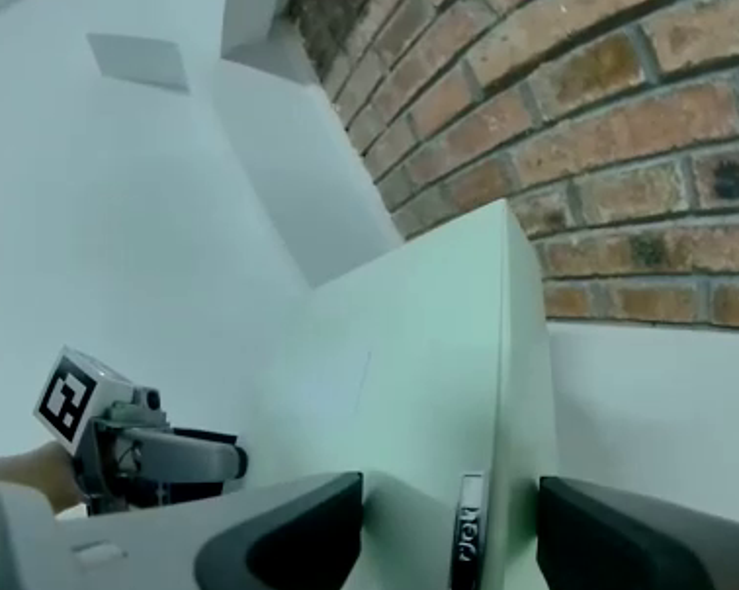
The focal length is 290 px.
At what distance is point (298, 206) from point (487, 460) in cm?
53.4

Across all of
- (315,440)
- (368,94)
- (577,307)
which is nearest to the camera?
(315,440)

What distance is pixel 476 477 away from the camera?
69 millimetres

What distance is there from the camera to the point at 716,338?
0.157m

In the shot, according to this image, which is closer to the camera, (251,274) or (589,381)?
(589,381)

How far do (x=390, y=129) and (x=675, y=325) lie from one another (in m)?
0.474

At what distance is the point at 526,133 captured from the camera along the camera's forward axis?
0.268m

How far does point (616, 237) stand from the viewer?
231mm

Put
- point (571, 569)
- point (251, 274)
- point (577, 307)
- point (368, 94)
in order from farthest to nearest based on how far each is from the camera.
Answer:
point (251, 274) > point (368, 94) > point (577, 307) > point (571, 569)

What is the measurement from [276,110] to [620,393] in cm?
67.3

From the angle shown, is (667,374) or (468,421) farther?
(667,374)

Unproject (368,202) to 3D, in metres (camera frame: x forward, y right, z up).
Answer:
(0.567, -0.005, 0.177)

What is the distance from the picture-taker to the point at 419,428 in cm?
9.1

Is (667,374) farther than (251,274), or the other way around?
(251,274)

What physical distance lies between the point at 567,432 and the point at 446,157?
0.367 metres

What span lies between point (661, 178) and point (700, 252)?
0.254 ft

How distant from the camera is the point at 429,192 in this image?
0.447 meters

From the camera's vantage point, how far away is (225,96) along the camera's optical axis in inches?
19.44

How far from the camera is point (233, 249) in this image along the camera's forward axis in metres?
0.525

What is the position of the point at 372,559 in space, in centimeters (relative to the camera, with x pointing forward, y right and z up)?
(7.9, -0.4, -8.9)

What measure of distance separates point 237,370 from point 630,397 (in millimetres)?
654

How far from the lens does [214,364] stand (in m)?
0.582

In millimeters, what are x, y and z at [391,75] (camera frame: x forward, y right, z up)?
(383, 17, 314)
